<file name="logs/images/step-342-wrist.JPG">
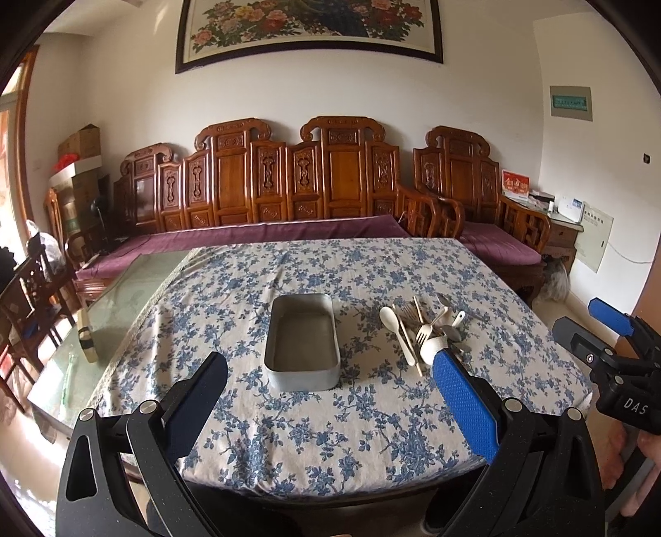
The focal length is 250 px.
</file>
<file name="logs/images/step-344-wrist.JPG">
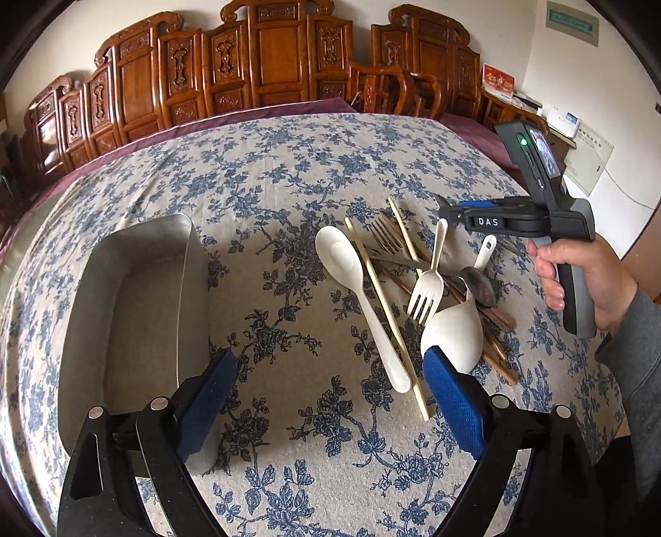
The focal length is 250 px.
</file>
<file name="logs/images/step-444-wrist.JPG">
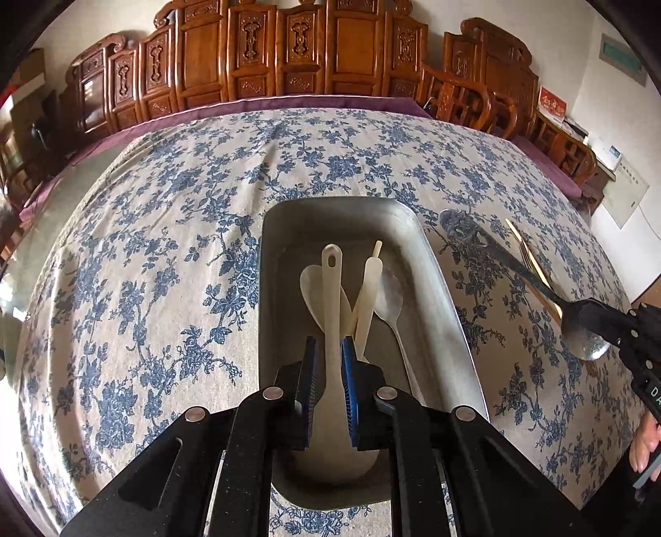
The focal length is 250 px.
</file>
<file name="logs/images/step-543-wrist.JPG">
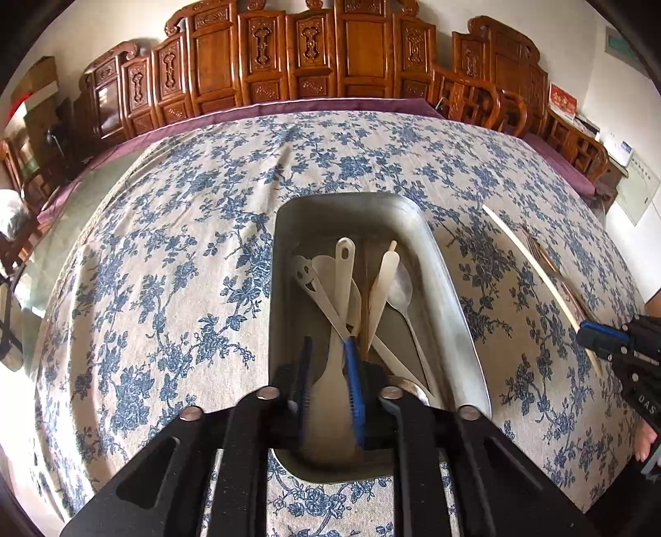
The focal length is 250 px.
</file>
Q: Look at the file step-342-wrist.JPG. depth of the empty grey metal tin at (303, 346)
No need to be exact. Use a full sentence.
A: The estimated depth of the empty grey metal tin at (303, 346) from the camera is 477 mm.
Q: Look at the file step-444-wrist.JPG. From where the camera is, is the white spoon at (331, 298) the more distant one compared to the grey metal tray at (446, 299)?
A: Yep.
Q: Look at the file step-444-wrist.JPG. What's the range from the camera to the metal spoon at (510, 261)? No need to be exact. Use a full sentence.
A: The metal spoon at (510, 261) has a depth from the camera of 249 mm.
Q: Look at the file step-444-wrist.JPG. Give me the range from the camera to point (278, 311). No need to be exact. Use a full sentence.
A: Point (278, 311) sits 195 mm from the camera.
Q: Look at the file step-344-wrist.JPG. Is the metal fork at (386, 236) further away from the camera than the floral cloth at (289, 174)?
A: Nope.
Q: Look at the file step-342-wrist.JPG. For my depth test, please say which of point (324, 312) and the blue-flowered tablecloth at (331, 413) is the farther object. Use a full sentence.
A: Given point (324, 312) and the blue-flowered tablecloth at (331, 413), the farther one from the lens is point (324, 312).
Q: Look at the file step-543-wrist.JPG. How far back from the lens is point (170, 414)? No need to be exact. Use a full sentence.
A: Along the camera's viewing axis, point (170, 414) is 152 mm out.
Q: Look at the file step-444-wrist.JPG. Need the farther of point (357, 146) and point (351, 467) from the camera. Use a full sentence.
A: Of the two, point (357, 146) and point (351, 467), the farther is point (357, 146).
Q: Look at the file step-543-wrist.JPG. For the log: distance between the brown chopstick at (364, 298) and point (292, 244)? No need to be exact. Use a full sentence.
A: Point (292, 244) lies at a distance from the brown chopstick at (364, 298) of about 80 mm.
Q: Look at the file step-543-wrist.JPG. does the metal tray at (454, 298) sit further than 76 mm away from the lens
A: Yep.
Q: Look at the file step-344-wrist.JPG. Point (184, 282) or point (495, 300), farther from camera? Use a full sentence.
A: From the camera's viewpoint, the farther of point (184, 282) and point (495, 300) is point (495, 300).
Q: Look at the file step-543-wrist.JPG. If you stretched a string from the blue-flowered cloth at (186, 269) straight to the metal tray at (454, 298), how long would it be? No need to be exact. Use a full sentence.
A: The blue-flowered cloth at (186, 269) and the metal tray at (454, 298) are 247 mm apart.
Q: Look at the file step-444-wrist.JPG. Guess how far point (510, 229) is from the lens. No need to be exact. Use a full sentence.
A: Relative to the camera, point (510, 229) sits at a depth of 285 mm.
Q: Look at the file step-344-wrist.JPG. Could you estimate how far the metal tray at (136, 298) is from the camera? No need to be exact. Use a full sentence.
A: From where the picture was taken, the metal tray at (136, 298) is about 197 mm away.
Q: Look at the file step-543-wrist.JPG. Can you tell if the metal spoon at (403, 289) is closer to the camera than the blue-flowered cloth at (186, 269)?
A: Yep.
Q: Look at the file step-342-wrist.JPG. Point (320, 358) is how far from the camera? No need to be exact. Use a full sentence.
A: Point (320, 358) sits 450 mm from the camera.
